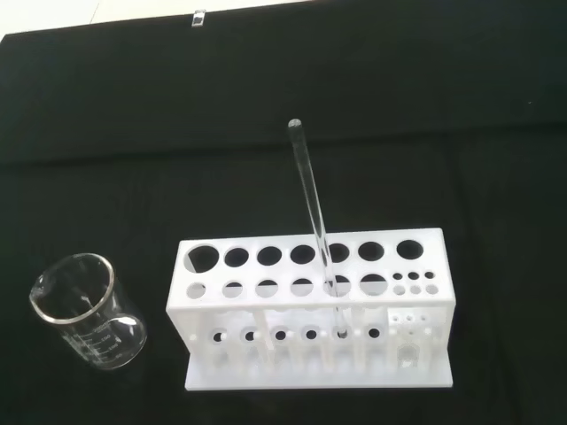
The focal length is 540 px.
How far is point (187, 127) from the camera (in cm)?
71.9
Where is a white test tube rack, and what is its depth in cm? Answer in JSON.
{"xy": [239, 332], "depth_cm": 51.0}
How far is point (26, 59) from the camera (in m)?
0.88
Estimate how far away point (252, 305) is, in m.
0.43
